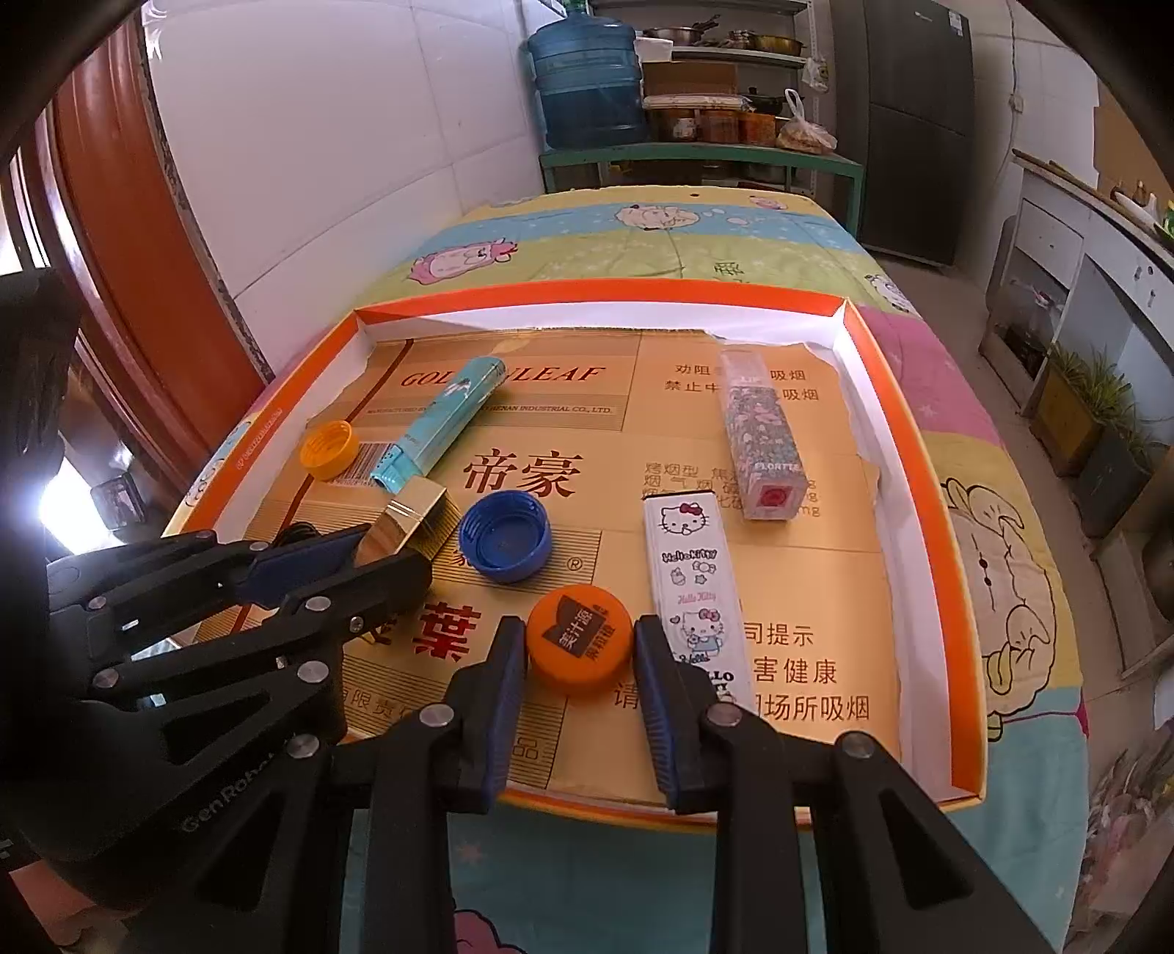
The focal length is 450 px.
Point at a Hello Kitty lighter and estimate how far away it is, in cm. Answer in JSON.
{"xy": [693, 587], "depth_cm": 12.6}
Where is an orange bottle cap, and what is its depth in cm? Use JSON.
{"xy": [580, 638], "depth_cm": 11.6}
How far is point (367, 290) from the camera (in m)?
0.38
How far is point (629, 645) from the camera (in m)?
0.12
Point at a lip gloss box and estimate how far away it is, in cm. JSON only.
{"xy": [759, 434], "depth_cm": 14.7}
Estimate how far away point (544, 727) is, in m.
0.12
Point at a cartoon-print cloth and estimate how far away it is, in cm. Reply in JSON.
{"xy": [660, 235], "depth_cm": 34.4}
